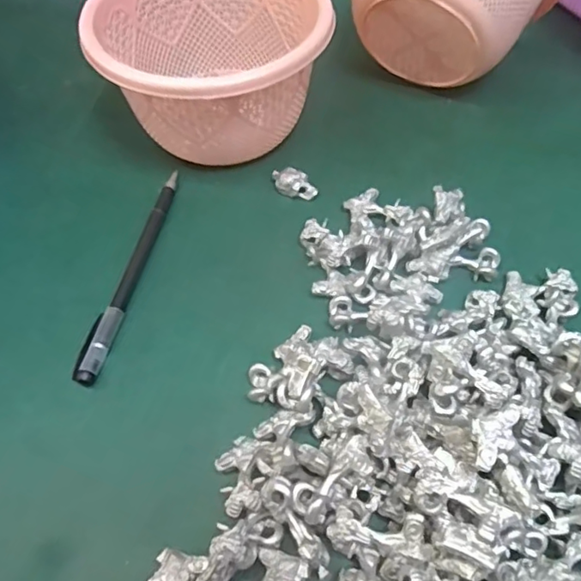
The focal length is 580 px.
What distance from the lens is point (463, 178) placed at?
1.243 feet

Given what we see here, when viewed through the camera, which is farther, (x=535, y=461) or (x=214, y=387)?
(x=214, y=387)

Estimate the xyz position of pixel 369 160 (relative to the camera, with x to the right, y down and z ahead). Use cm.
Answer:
(5.5, -9.0, 39.6)

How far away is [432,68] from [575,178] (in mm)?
125

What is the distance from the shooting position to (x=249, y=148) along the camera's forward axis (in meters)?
0.38

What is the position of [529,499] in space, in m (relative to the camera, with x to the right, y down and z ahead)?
(0.096, 0.083, 0.228)

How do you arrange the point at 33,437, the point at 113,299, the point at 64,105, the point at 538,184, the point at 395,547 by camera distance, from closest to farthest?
the point at 395,547, the point at 33,437, the point at 113,299, the point at 538,184, the point at 64,105

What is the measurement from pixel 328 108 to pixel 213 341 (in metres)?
0.21

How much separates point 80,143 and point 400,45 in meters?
0.23

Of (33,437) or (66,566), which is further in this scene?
(33,437)

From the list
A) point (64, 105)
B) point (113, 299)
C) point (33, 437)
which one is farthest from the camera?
point (64, 105)

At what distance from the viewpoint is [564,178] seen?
372 millimetres

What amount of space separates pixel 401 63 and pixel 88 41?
213mm

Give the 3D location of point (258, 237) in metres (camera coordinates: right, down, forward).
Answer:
(-0.019, -0.033, 0.358)

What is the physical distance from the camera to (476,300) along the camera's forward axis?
31.5 cm

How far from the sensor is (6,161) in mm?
395

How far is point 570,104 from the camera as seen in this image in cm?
41.0

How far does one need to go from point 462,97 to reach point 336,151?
0.11 m

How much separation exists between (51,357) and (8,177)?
0.478ft

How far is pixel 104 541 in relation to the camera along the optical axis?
261 millimetres

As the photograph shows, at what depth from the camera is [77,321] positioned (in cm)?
32.3

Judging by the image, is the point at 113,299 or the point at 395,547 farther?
the point at 113,299

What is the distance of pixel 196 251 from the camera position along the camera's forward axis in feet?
1.15
